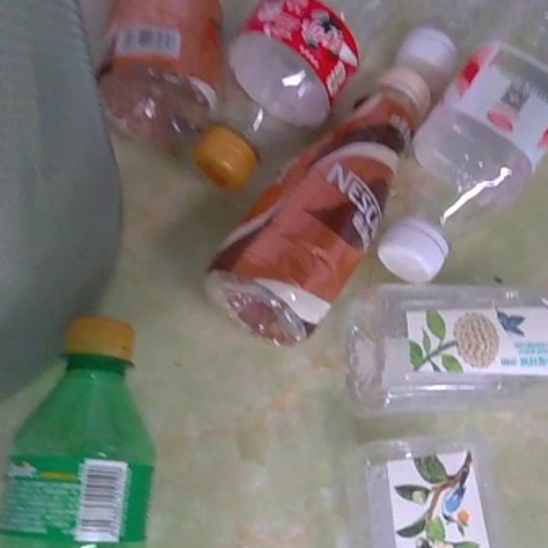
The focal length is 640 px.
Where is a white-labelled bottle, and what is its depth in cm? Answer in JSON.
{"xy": [434, 348], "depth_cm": 27.4}
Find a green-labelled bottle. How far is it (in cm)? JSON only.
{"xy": [70, 530], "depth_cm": 24.5}
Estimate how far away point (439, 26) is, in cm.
38.5
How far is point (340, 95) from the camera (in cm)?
34.5
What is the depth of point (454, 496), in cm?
26.6
